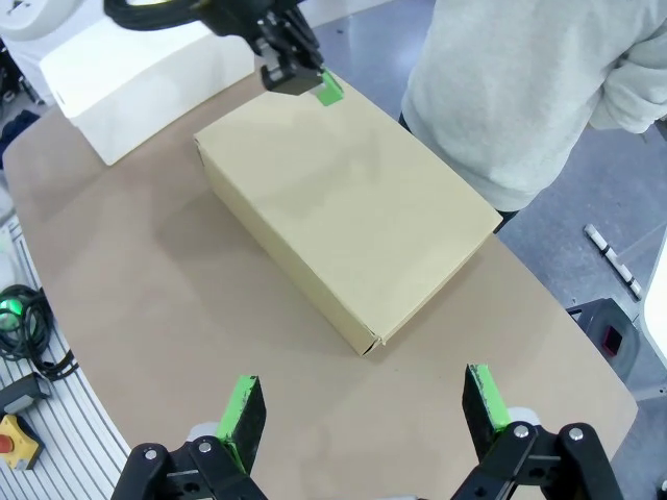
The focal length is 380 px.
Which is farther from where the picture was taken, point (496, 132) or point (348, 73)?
point (348, 73)

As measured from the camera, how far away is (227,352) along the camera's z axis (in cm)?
46.2

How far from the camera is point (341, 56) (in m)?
2.098

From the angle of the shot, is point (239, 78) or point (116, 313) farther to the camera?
point (239, 78)

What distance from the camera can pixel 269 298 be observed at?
0.494 metres

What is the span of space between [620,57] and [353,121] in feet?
1.234

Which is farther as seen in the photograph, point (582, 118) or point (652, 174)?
point (652, 174)

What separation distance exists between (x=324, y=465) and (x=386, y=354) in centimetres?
16.2

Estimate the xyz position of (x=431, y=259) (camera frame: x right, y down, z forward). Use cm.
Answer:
(10.6, 0.1, 39.5)

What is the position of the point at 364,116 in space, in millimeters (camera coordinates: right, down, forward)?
(41, -185, 466)

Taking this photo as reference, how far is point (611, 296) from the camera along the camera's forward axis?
1477 millimetres

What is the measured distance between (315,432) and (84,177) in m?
0.557

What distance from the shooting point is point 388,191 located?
0.424 m

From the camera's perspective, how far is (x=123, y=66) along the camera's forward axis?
0.607 m

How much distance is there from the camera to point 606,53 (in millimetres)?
328

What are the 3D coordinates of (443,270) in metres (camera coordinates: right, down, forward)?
(0.118, 0.012, 0.391)

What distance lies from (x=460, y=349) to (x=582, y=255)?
1.487 metres

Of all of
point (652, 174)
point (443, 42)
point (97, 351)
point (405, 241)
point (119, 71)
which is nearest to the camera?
point (405, 241)

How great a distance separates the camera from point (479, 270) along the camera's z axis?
1.722 ft

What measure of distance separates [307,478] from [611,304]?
115.6 cm

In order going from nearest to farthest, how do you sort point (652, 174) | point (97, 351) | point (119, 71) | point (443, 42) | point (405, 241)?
point (405, 241) < point (97, 351) < point (443, 42) < point (119, 71) < point (652, 174)

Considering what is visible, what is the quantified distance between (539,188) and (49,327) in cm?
96.5

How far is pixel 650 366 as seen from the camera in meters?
1.358
